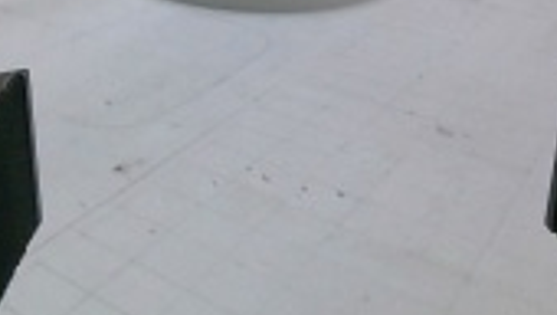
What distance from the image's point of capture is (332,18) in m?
0.447

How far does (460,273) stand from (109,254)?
118 millimetres

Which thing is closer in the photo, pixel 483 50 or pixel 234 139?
pixel 234 139

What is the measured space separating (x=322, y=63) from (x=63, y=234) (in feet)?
0.612

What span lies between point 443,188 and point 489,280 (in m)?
0.053

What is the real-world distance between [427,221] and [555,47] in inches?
8.08

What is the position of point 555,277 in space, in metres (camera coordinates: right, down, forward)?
(0.092, 0.039, 0.249)

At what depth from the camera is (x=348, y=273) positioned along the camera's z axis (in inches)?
9.58

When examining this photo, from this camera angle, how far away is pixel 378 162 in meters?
0.304

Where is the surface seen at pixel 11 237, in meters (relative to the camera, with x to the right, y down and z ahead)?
(-0.036, 0.011, 0.094)

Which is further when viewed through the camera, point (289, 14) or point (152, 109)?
point (289, 14)

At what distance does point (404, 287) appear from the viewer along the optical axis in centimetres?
24.0

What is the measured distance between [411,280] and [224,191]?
0.256ft

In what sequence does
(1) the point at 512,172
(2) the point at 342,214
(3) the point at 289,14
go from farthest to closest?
(3) the point at 289,14, (1) the point at 512,172, (2) the point at 342,214

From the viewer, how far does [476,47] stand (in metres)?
0.417

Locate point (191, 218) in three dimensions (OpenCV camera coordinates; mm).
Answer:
(-32, 22, 264)

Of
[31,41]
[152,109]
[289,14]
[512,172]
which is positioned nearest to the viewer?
[512,172]

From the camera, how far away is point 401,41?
0.421 m

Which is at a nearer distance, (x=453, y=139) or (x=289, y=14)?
(x=453, y=139)

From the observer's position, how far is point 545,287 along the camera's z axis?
24.5 centimetres

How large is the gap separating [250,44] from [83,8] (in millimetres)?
119

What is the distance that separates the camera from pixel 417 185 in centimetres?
29.1

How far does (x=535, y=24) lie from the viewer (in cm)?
45.3
